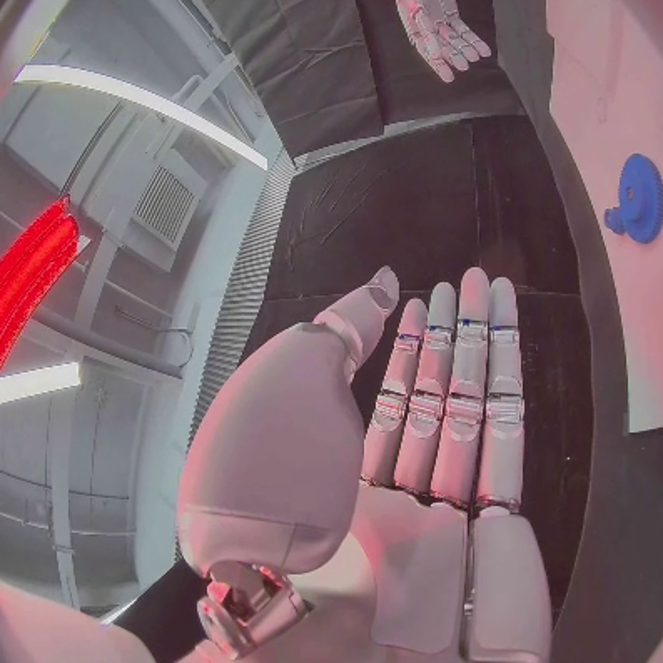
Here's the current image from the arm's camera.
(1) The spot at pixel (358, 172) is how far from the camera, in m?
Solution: 1.110 m
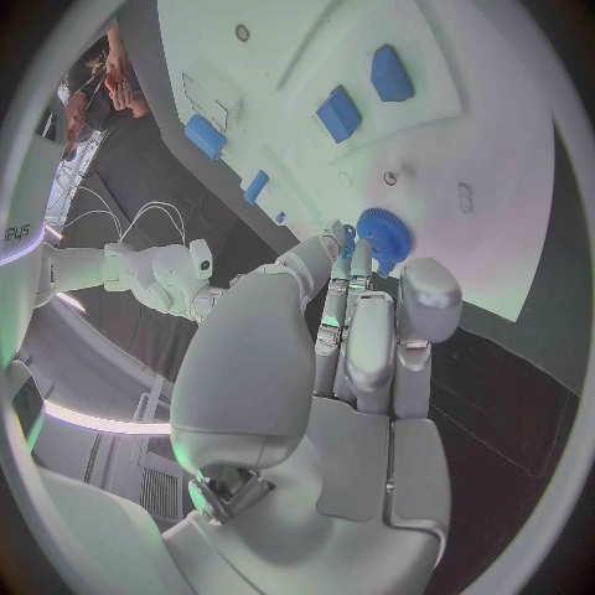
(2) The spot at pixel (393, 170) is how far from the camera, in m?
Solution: 0.098 m
